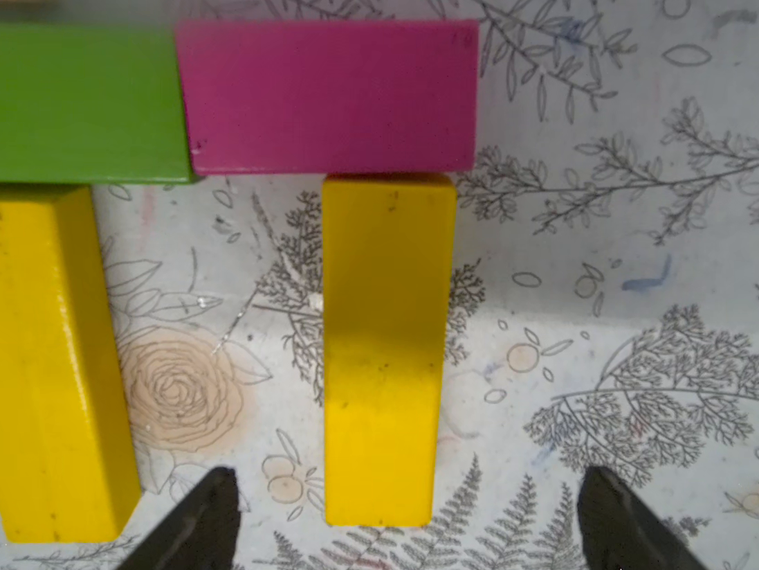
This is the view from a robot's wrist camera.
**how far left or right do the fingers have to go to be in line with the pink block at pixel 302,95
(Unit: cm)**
2.3 centimeters to the left

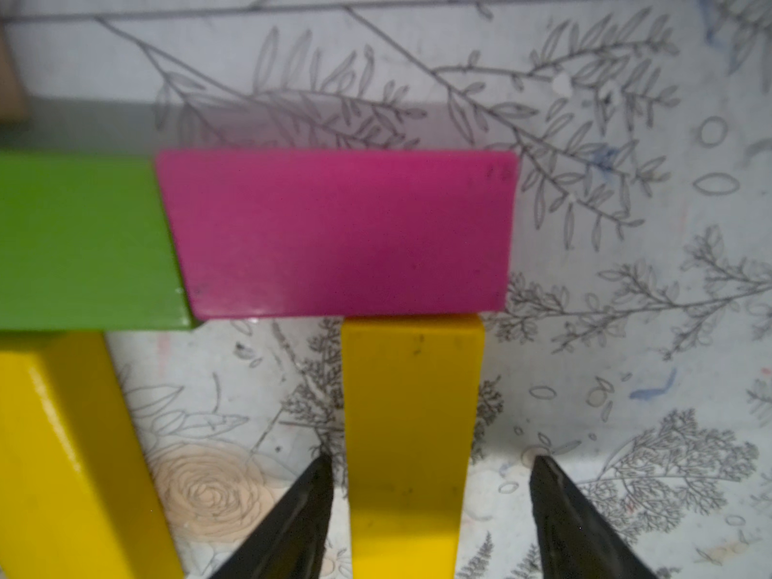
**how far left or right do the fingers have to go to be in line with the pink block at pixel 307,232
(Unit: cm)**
2.3 centimeters to the left

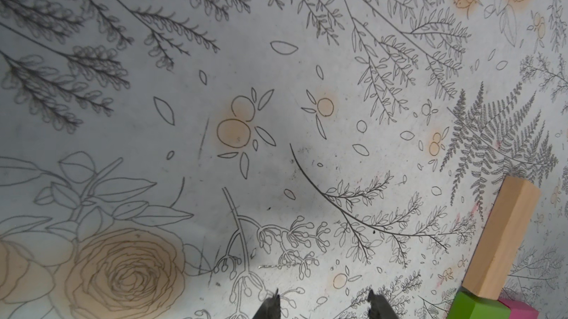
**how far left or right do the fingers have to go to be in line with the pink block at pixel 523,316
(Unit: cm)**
18.6 centimeters to the right

